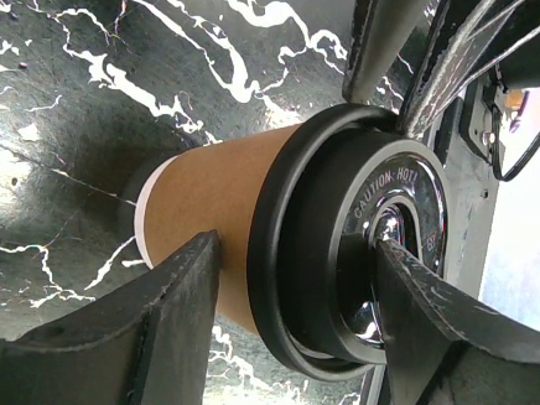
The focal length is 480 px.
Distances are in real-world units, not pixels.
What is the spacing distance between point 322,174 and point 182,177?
63mm

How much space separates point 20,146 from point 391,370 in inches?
5.61

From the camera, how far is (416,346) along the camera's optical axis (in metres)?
0.093

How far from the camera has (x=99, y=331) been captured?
3.03 inches

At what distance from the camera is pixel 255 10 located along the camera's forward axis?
0.243 m

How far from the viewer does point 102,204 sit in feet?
0.640

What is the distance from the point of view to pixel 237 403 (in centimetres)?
25.2

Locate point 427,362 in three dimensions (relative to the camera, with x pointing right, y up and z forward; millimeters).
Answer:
(28, -28, 84)

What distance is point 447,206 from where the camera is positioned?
0.165m

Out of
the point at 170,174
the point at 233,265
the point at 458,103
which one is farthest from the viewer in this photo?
the point at 458,103

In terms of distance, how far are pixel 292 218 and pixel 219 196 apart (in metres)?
0.030

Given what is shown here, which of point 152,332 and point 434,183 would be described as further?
point 434,183

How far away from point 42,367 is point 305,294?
3.50 inches

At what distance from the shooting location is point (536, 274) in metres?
0.599

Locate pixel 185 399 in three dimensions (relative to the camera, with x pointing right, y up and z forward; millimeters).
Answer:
(-17, -41, 103)

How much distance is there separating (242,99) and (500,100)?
0.309 metres

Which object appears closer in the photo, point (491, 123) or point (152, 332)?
point (152, 332)

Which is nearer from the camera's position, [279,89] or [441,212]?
[441,212]

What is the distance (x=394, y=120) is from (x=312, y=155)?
0.116 ft

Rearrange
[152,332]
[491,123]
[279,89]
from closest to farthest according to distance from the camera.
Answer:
1. [152,332]
2. [279,89]
3. [491,123]

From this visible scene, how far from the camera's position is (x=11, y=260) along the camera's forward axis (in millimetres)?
174

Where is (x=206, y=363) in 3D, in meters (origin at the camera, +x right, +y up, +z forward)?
(-0.015, -0.040, 0.122)

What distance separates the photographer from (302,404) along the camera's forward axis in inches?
11.39
